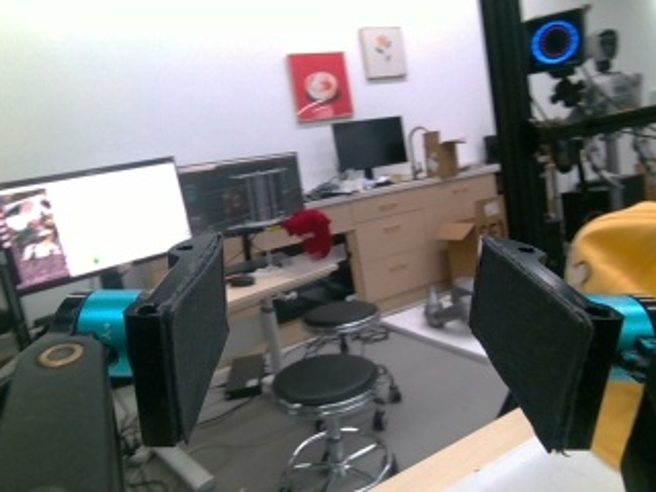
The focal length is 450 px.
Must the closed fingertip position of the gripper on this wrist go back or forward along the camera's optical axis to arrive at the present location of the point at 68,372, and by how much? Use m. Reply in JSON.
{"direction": "back", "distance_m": 0.054}

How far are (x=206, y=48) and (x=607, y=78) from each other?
2.827 metres

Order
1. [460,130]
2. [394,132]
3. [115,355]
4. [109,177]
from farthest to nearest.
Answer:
[460,130], [394,132], [109,177], [115,355]

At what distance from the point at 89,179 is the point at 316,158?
84.53 inches

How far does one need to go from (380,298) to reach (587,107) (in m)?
2.045

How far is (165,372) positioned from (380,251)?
300.7 centimetres

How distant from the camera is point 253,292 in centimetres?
153.4

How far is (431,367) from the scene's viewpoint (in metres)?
2.163

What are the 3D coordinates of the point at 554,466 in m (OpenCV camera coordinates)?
(0.235, 0.229, 0.471)

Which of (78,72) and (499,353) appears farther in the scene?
(78,72)

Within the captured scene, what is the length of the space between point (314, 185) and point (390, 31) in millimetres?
1495

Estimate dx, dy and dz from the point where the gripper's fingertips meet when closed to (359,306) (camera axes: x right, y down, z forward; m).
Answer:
(0.126, 0.246, 1.765)

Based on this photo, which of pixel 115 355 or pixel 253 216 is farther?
pixel 253 216

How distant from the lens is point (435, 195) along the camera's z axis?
3307 mm

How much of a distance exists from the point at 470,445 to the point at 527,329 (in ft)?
1.742

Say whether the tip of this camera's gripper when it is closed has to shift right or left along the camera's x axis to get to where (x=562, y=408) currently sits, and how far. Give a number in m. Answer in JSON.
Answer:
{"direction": "right", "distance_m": 0.036}

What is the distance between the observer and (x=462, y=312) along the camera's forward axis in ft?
7.930

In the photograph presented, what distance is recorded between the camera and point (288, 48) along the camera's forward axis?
10.949 ft

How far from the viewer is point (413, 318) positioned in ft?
9.159

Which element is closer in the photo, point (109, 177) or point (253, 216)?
point (109, 177)

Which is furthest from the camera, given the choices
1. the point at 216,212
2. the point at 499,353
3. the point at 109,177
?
the point at 216,212

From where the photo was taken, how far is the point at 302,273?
1.683 m

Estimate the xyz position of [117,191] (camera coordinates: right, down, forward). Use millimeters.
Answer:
(-750, -194, 1550)

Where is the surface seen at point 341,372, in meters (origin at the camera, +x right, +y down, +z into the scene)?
(0.037, 0.366, 1.298)

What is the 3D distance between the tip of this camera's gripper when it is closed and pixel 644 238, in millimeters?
250

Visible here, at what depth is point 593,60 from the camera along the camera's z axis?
3230 millimetres

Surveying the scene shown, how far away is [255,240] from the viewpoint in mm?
2025
